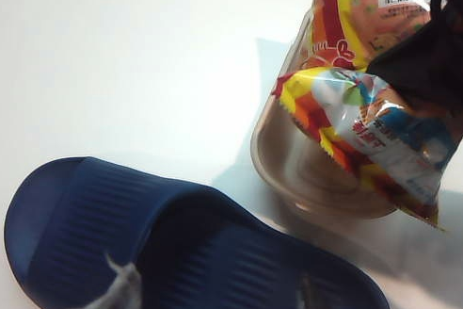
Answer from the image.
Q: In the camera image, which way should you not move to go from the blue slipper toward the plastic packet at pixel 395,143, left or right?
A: left
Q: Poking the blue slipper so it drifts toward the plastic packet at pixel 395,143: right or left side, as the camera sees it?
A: left
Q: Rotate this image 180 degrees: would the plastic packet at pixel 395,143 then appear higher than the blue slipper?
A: no
